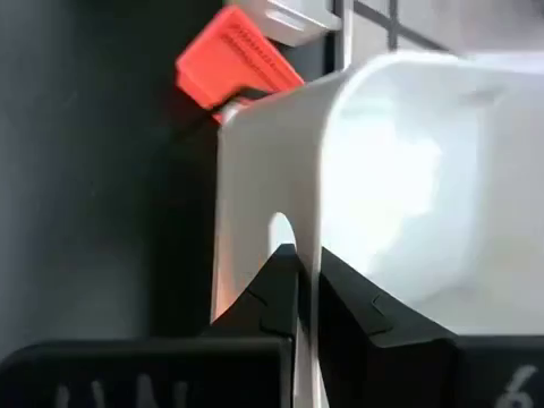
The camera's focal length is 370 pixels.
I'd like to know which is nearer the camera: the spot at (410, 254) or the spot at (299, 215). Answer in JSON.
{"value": "spot at (299, 215)"}
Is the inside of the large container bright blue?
No, it's white.
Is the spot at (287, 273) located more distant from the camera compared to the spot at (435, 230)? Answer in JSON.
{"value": false}
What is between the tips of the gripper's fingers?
The wall of the white container
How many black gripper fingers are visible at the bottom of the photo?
There are two black gripper fingers.
